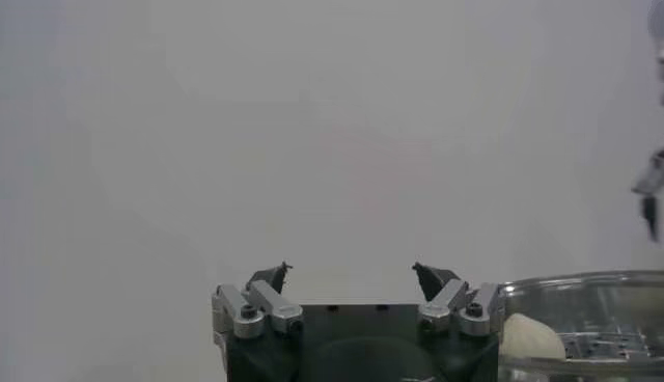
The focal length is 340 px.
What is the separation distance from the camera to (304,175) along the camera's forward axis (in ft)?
2.08

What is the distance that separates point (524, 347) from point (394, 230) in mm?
308

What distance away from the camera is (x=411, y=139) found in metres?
0.67

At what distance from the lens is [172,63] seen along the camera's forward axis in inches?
23.30

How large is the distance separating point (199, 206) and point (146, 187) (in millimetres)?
97

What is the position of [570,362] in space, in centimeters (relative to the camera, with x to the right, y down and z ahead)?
(14.9, 10.7, 21.3)

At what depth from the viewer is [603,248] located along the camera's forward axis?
69.2 cm

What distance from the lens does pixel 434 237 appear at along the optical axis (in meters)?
0.66

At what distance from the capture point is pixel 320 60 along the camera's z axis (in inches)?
24.79

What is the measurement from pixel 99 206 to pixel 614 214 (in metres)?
1.00

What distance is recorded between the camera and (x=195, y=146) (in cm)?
60.8

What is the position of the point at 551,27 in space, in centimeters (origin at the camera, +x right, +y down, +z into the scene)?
(45.9, -34.7, 71.2)

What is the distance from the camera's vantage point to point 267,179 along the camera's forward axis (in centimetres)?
62.5

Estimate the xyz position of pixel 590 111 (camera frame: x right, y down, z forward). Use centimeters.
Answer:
(54.7, -17.2, 71.8)

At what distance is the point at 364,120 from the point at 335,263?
27.3cm

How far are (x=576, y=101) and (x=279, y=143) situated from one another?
24.67 inches

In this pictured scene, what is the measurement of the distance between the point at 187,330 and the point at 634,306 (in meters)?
0.65

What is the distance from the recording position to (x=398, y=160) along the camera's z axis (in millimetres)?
660
